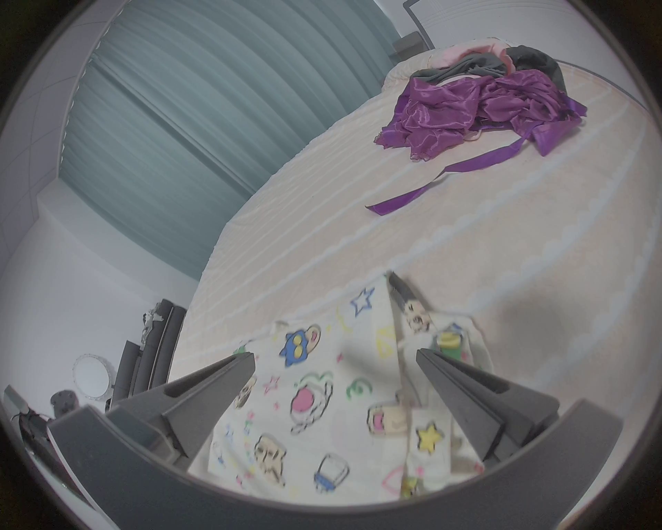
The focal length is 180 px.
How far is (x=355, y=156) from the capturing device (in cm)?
41.9

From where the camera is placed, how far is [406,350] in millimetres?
114

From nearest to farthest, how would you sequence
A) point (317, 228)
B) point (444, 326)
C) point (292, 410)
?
point (444, 326), point (292, 410), point (317, 228)

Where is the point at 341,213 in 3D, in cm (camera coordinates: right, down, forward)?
(2.0, -9.4, 31.2)

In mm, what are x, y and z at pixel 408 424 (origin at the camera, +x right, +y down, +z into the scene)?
(52, 104, 88)

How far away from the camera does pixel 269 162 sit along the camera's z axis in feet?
4.25

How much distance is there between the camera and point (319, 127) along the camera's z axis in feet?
3.78

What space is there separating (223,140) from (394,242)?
159.7 centimetres

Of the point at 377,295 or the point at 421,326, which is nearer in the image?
the point at 421,326

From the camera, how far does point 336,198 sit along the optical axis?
1.163 feet

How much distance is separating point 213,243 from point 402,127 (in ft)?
6.82

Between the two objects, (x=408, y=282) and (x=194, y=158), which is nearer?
(x=408, y=282)

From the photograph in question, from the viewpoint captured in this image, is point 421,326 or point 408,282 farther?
point 408,282

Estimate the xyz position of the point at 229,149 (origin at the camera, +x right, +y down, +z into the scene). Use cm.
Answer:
(-80.9, -93.0, 115.7)

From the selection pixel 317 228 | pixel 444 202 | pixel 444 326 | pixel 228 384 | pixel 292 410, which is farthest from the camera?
pixel 317 228

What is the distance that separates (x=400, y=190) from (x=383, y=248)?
0.11 m

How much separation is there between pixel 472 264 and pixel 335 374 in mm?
154

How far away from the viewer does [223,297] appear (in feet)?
1.59

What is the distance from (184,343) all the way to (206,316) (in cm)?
24.4

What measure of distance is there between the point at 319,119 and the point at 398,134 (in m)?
1.20

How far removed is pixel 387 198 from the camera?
0.840 ft

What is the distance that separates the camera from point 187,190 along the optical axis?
1.30m

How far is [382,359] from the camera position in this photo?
4.69 inches
